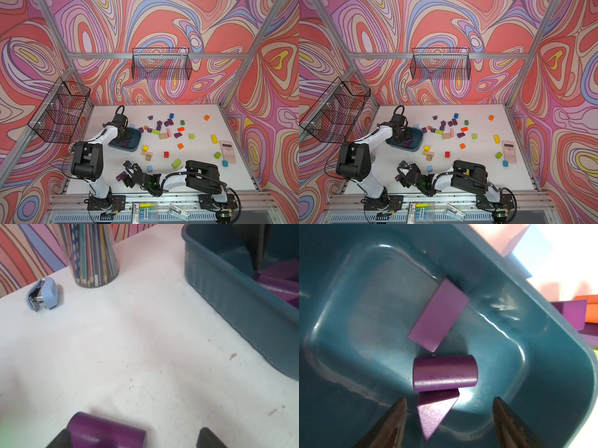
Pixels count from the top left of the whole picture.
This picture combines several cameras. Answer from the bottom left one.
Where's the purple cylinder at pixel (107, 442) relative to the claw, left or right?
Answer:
Left
